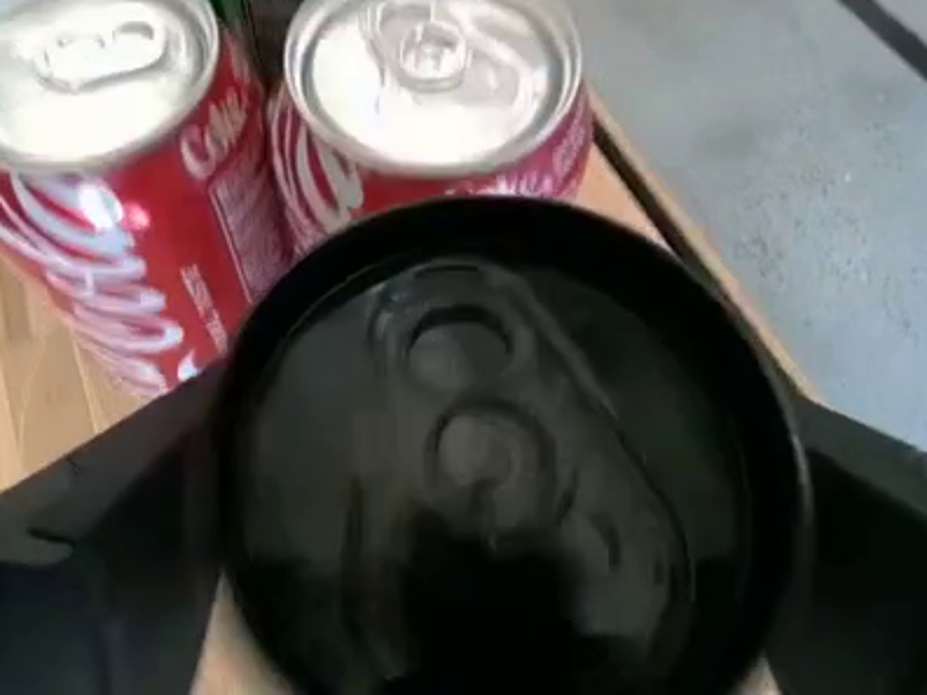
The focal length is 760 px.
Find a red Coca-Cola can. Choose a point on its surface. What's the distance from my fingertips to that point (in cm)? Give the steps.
Where the fingertips would meet: pixel (457, 401), depth ≈ 10.9 cm
Red Coca-Cola can: pixel (94, 94), depth ≈ 14.2 cm
Ahead = object depth - fingertip depth = 14.2 - 10.9 = 3.3 cm
Right of the fingertips ≈ -6.4 cm
Down from the fingertips ≈ -5.2 cm
Distance = √(ahead² + right² + down²) = √(3.3² + (-6.4)² + (-5.2)²) = 8.9 cm
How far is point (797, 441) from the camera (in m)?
0.08
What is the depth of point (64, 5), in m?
0.15
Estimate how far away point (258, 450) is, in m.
0.08
